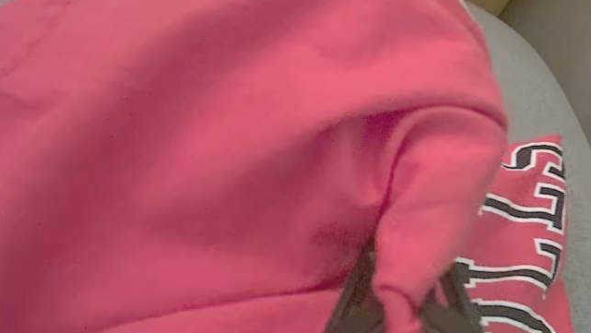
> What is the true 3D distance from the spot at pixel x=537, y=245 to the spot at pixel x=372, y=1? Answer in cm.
Roughly 15.4 centimeters.
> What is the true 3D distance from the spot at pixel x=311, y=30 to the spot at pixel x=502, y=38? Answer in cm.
Roughly 36.2 centimeters.
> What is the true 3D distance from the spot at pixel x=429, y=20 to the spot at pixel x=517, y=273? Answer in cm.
Roughly 13.8 centimeters.
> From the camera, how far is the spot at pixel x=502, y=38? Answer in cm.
Approximately 40.6 centimeters.
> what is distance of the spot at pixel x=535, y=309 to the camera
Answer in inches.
It's roughly 7.2 inches from the lens.
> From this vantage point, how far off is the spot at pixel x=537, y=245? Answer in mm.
The depth is 198 millimeters.
